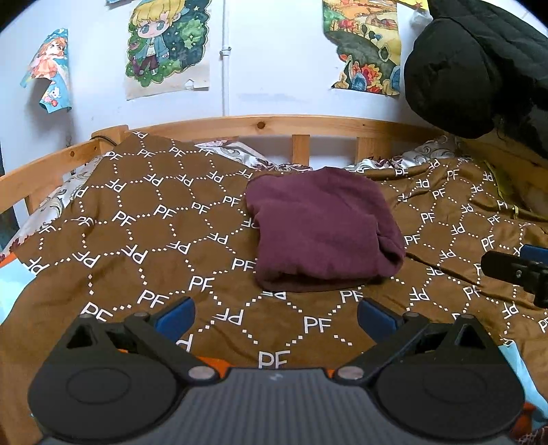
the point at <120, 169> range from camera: 0.375 m
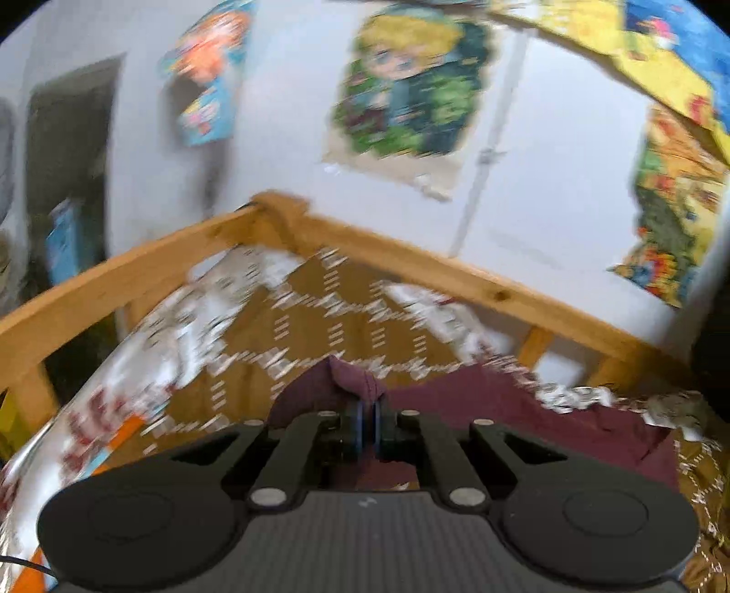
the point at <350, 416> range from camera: 0.108 m
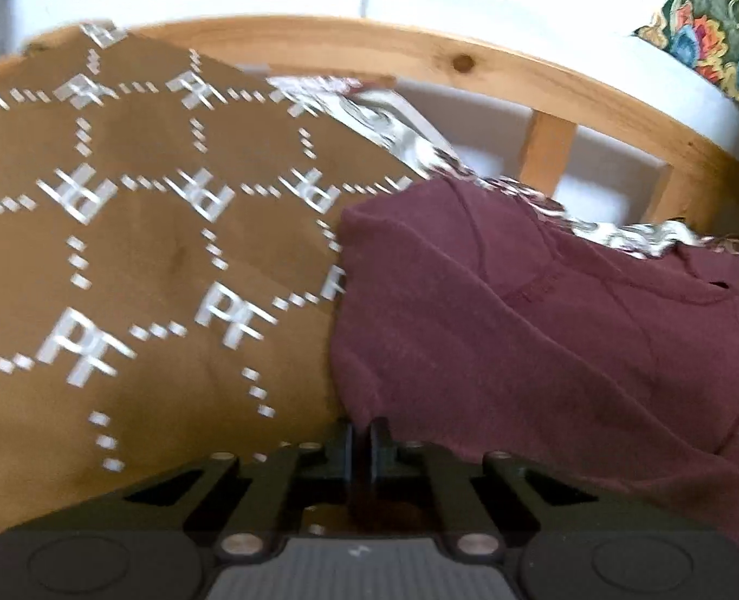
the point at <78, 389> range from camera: 0.122 m
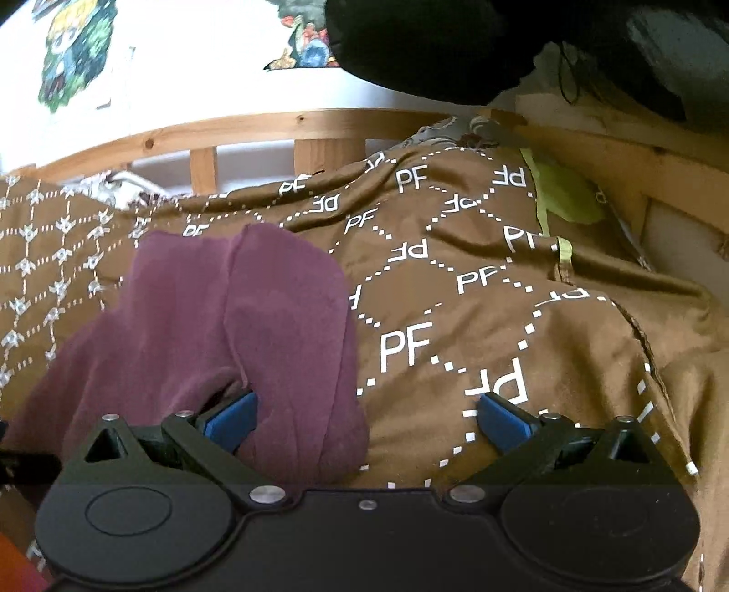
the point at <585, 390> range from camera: 0.118 m
